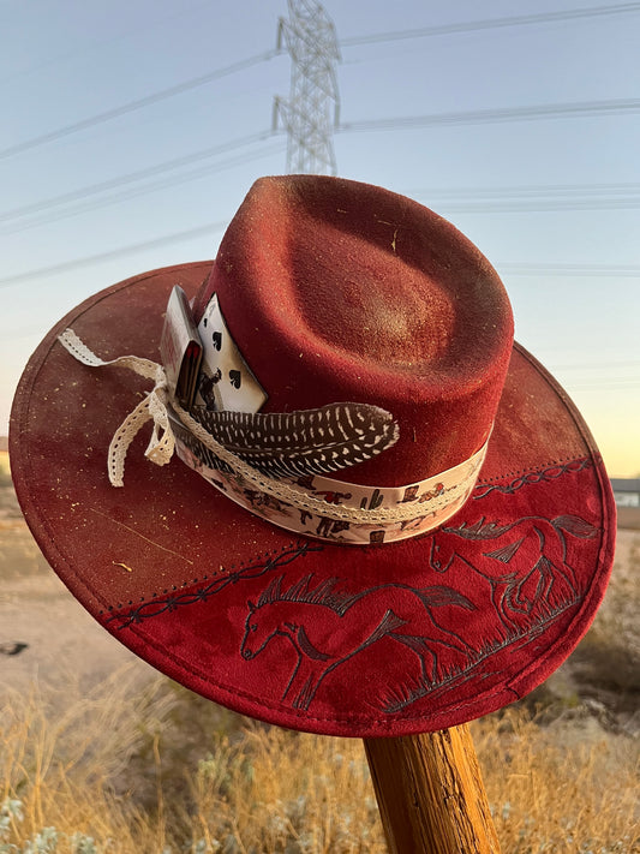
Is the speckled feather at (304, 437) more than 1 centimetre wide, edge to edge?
Yes
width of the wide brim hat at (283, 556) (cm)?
Around 37.7 centimetres, I'd say.
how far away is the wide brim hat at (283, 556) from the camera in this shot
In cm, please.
The wide brim hat at (283, 556) sits about 51.5 centimetres away.
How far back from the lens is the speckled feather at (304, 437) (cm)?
It's about 46.0 centimetres away.
